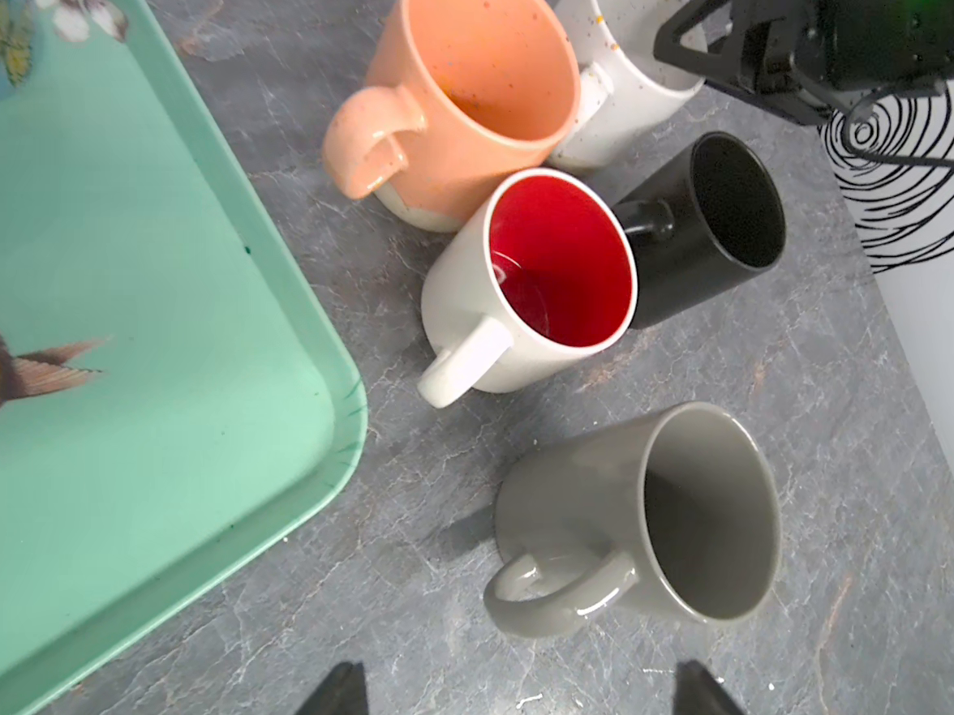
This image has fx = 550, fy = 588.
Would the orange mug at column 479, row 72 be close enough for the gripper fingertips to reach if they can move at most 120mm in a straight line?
no

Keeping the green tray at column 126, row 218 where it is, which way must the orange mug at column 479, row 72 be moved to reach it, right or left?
left

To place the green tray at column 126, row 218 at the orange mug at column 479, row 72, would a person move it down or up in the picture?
up

